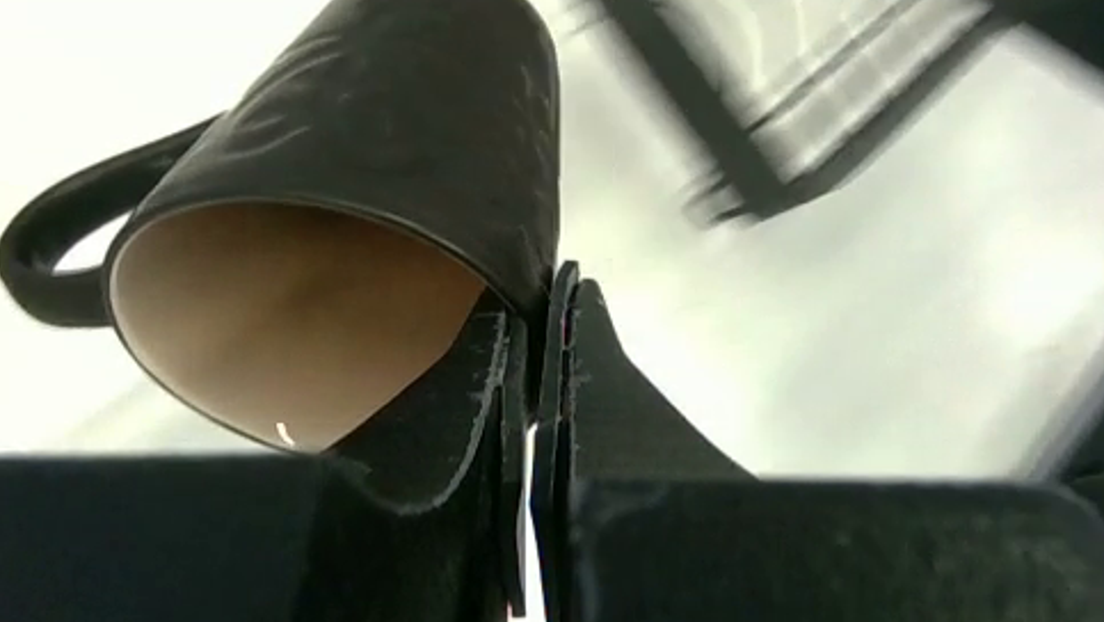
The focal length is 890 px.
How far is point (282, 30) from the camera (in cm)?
35.9
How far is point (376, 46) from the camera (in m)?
0.142
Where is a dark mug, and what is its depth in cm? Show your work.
Location: (309, 248)
Opposite edges: (137, 358), (556, 73)
Span in the image = √((556 − 137)² + (358 − 73)²) = 507 px
Real span ≈ 8.6 cm
Distance = focal length × real span ÷ span in the image = 890 × 8.6 ÷ 507 = 15.1 cm
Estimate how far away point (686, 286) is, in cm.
40.3
